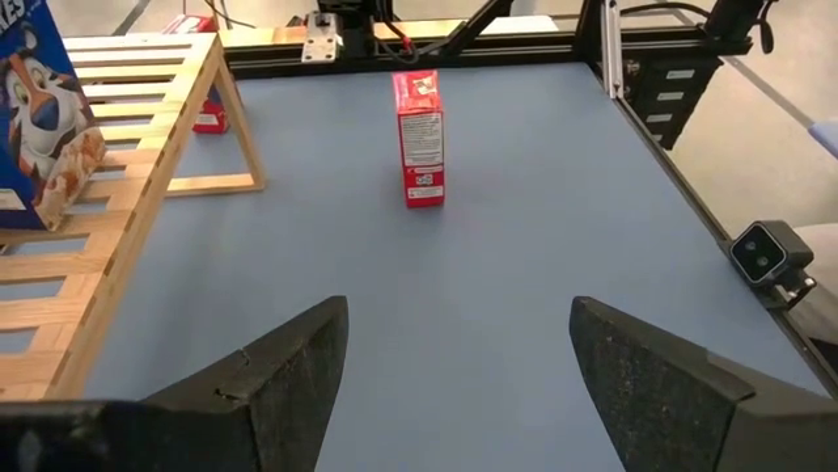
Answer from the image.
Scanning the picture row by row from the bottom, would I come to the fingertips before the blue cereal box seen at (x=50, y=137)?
Yes.
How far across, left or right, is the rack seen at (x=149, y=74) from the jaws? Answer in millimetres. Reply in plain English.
Relative to the jaws, the side-to-side position of the rack seen at (x=149, y=74) is 217 mm to the left.
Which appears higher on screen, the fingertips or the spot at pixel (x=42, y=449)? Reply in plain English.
The fingertips are higher in the photo.
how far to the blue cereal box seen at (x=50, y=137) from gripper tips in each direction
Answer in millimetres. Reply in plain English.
In the tool frame, the blue cereal box seen at (x=50, y=137) is offset from the fingertips by 186 mm to the left, 33 mm up and 105 mm forward.
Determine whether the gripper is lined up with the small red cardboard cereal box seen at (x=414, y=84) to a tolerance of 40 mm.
no
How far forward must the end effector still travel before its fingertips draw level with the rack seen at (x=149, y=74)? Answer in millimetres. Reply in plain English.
Measured along the approach axis, the fingertips are short of the rack seen at (x=149, y=74) by 243 mm.
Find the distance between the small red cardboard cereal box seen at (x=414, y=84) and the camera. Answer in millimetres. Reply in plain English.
The z-distance from the camera to the small red cardboard cereal box seen at (x=414, y=84) is 391 mm.
